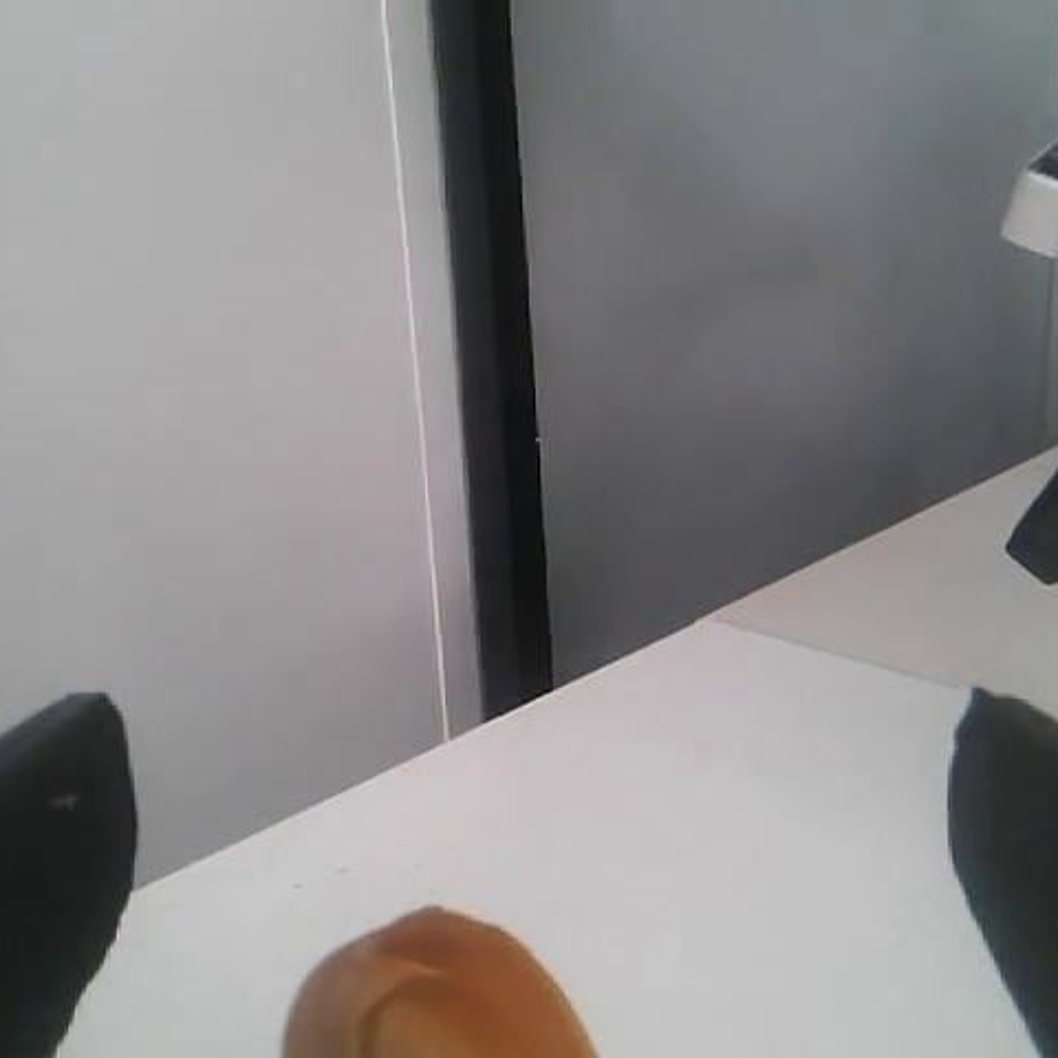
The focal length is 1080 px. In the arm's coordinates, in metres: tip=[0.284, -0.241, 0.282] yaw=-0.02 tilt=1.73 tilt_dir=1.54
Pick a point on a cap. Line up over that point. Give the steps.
Cap: pixel (437, 999)
Spot straight below the gripper: below the image
Error right in the image ≈ -0.013 m
Error up in the image ≈ -0.007 m, ignoring height (the point only appears above the landing spot because of the viewpoint)
Image right, in the arm's axes = (cos(yaw), sin(yaw)) = (cos(-0.02), sin(-0.02)) = (1.000, -0.020)
Image up, in the arm's axes = (-sin(yaw), cos(yaw)) = (0.020, 1.000)
Move = error right · image right + error up · image up = -0.013 · (1.000, -0.020) + (-0.007) · (0.020, 1.000) = (-0.013, -0.007) m
Target = tip + move = (0.284, -0.241) + (-0.013, -0.007) = (0.271, -0.248) m
Length of the move = √((-0.013)² + (-0.007)²) = 0.015 m
Already lined up (within 0.02 m)? 0.015 < 0.02, so yes
